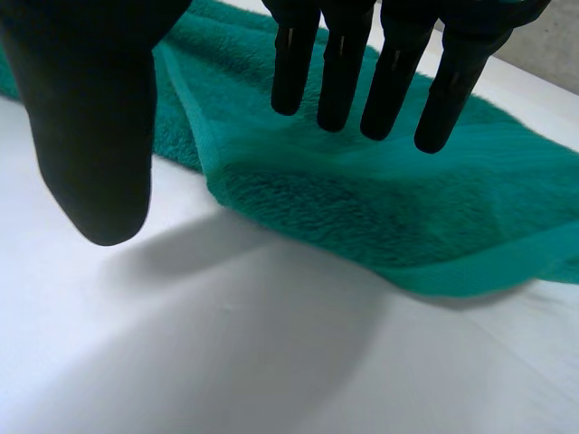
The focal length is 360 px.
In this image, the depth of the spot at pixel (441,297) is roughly 154 mm.
